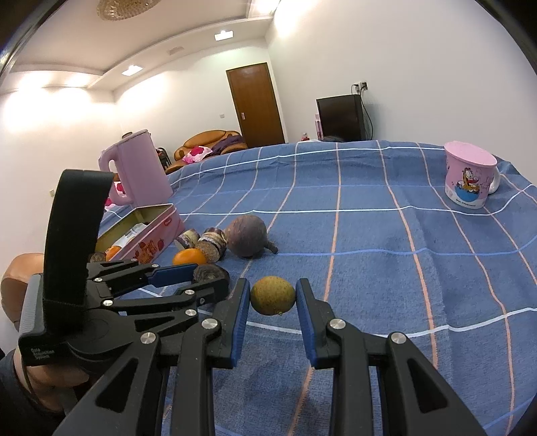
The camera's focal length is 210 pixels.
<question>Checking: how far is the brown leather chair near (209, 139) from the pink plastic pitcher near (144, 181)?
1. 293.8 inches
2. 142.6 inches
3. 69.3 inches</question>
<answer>2.</answer>
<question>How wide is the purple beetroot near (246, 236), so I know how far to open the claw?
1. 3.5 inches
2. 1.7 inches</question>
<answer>2.</answer>
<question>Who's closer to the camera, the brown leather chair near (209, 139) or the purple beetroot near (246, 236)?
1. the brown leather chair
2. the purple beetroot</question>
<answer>2.</answer>
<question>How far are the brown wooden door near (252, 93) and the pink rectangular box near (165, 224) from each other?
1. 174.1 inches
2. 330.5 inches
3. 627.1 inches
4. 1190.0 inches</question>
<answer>1.</answer>
